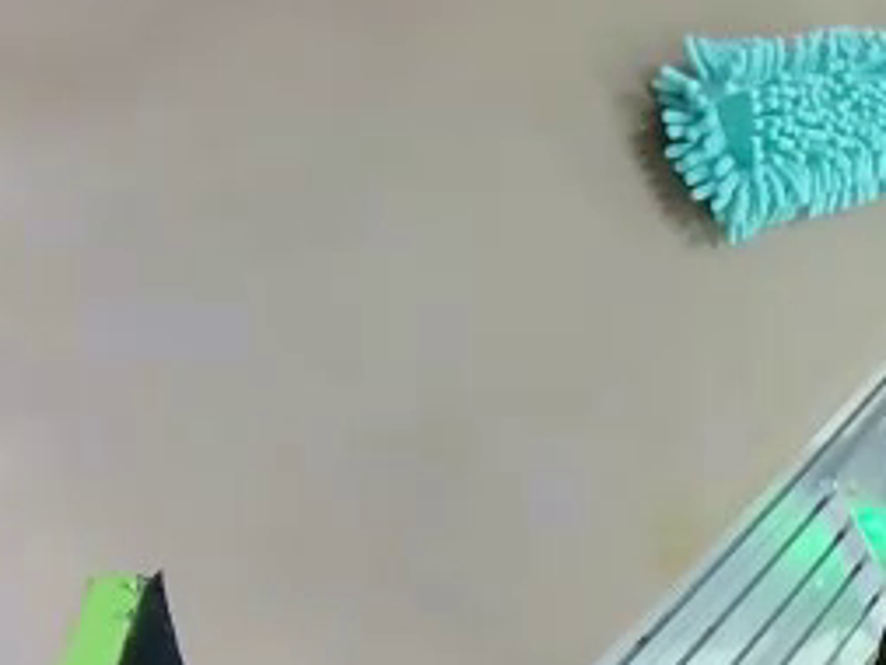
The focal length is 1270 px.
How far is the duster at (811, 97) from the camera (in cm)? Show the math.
Real span ≈ 10.9 cm
Edge pixels: (792, 35), (844, 206)
Apparent span = sqrt((844 - 792)^2 + (206 - 35)^2) = 179 px
Depth = focal length * real span / apparent span = 1270 * 10.9 / 179 = 77.3 cm
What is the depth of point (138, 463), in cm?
44.2
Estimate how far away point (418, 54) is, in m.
0.597
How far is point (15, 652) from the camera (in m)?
0.388
